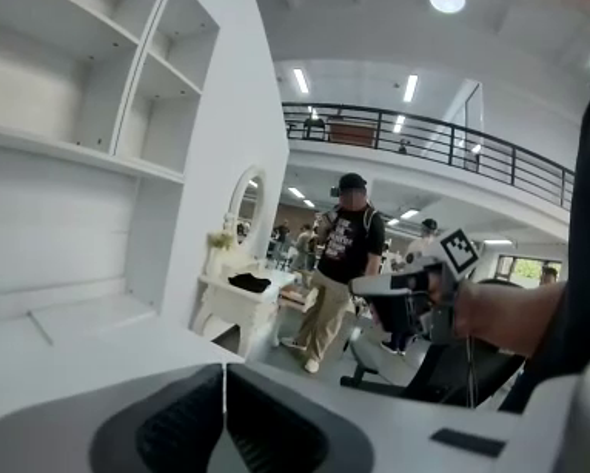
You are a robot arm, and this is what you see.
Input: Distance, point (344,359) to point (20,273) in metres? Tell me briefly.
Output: Just about 2.81 m.
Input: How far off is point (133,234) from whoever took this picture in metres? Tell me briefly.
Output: About 0.76 m from the camera.
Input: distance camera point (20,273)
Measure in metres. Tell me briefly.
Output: It's roughly 0.36 m from the lens.
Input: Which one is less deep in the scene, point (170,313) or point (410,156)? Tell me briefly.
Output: Point (170,313), by the look of it.
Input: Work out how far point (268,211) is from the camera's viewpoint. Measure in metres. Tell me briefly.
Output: Estimated at 2.32 m.
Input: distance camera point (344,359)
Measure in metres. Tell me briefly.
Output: I'd estimate 2.47 m.
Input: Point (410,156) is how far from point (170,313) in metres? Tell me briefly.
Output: It's about 4.27 m.
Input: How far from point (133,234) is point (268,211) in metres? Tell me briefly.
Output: I get 1.62 m.
